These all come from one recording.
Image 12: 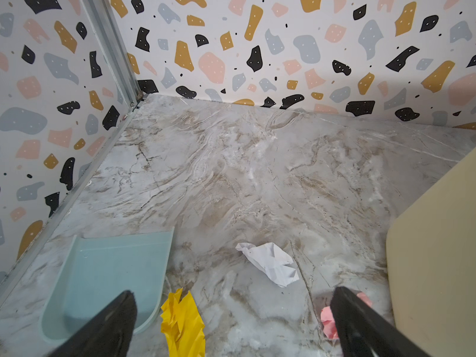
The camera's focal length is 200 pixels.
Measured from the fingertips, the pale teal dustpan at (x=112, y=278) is 216 mm away.
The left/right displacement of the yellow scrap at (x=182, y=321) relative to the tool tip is 52 mm to the left.
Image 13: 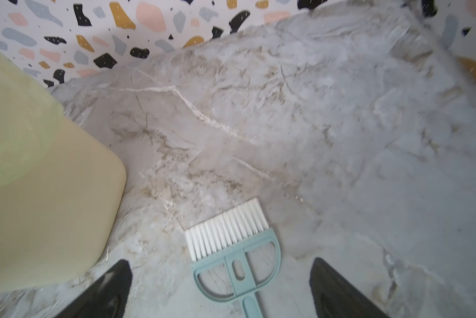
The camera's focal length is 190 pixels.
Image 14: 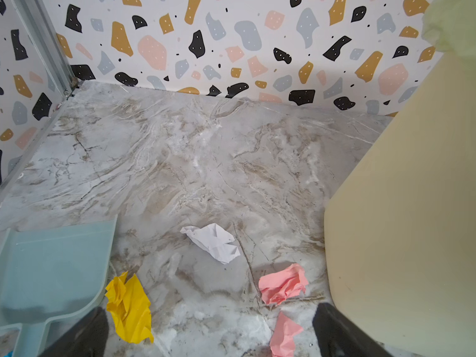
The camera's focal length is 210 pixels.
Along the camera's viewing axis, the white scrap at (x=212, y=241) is 270 mm out.
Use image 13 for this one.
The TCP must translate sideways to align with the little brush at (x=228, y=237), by 14 mm to the right.
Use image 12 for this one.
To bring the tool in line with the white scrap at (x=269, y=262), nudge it right.
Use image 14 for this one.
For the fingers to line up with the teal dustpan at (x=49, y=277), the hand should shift 185 mm to the left.
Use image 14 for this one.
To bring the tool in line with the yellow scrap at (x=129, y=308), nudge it left.
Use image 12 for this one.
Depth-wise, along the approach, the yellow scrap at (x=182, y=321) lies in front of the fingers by 71 mm.
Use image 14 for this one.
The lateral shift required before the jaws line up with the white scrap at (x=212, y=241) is 7 mm to the right.
